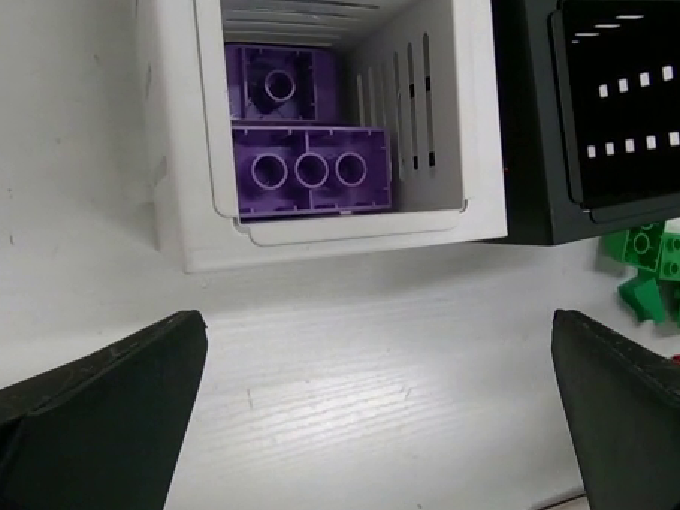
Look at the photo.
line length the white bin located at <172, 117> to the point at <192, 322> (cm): 5.5
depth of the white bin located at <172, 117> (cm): 16.0
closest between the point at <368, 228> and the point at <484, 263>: point at <368, 228>
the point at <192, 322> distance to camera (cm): 15.0
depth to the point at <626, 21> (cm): 23.8
